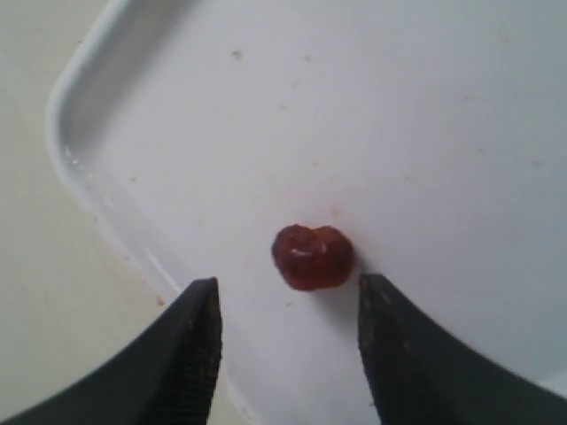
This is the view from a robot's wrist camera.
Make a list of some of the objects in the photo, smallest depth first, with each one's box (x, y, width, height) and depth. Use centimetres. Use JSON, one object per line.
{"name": "white plastic tray", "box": [47, 0, 520, 425], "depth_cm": 12.4}
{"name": "dark red fruit", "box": [272, 225, 83, 66], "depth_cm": 12.6}

